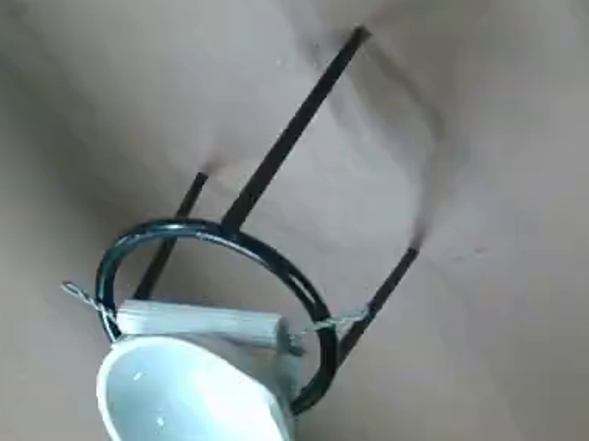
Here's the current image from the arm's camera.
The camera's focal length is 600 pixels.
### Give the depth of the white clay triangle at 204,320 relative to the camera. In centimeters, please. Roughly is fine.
17cm.

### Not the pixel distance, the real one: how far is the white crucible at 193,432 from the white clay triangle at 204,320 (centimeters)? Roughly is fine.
4cm.

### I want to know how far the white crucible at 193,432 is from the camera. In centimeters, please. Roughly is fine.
18cm.

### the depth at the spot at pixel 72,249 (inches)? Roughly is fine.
15in.

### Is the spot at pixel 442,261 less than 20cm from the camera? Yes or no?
No.

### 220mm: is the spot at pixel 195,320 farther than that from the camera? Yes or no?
No.

